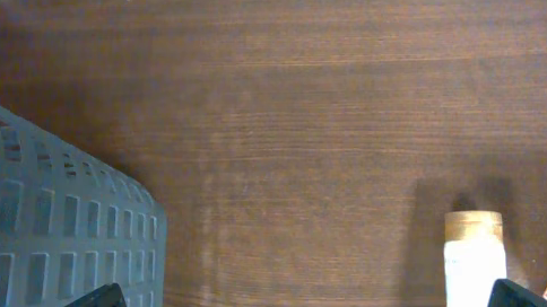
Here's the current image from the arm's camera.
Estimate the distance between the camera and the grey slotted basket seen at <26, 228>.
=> About 20.7 cm.
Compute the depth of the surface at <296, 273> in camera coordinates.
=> About 36.6 cm.
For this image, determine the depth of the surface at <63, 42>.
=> About 50.7 cm.
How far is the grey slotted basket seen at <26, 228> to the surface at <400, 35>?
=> About 38.1 cm.
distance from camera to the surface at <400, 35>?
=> About 40.7 cm.
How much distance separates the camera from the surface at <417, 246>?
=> About 34.6 cm.
